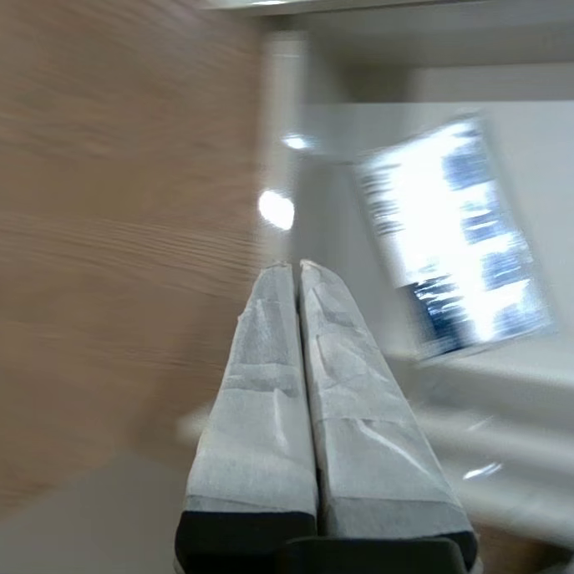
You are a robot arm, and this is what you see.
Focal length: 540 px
In reality, the tissue pack @ (450, 242) is 11 cm wide.
The tissue pack @ (450, 242) is at a depth of 46 cm.
